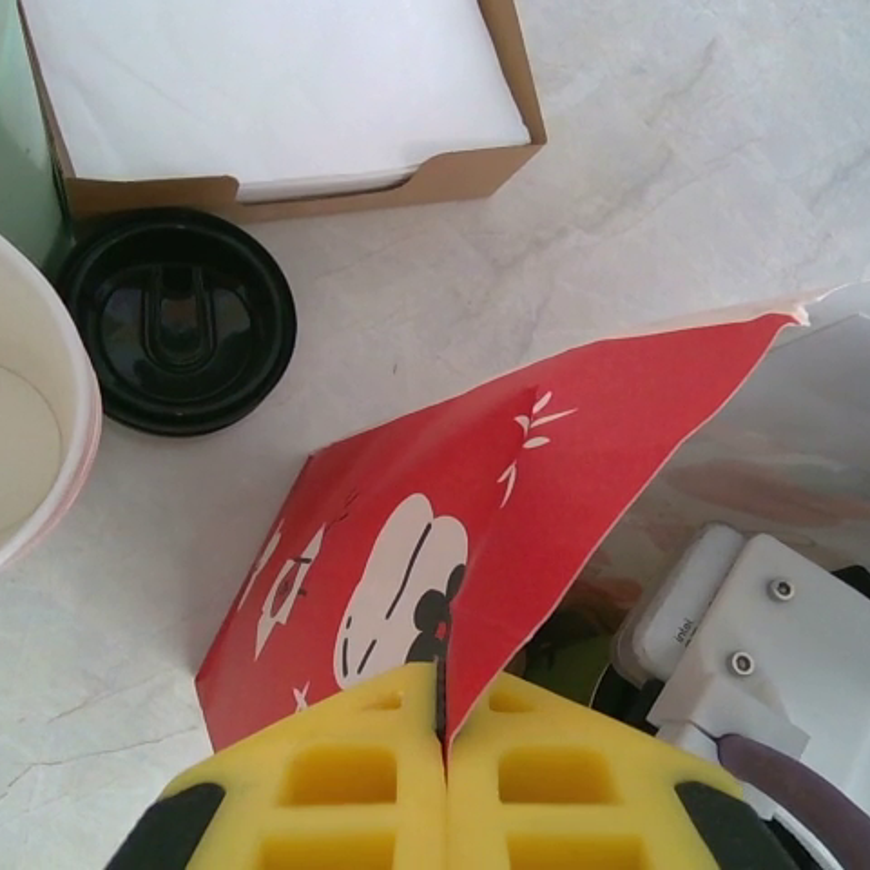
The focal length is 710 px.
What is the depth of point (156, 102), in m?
0.28
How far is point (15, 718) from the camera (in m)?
0.27
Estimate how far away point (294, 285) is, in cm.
33.2
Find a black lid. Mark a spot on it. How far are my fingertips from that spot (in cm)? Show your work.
Where the fingertips would meet: pixel (448, 706), depth: about 9.3 cm
Black lid: pixel (176, 298), depth: about 29.2 cm
Forward = object depth - fingertip depth = 29.2 - 9.3 = 19.9 cm
Right of the fingertips: about -11.0 cm
Down from the fingertips: about -9.2 cm
Straight-line distance = sqrt(forward^2 + right^2 + down^2) = sqrt(19.9^2 + (-11.0)^2 + (-9.2)^2) = 24.5 cm
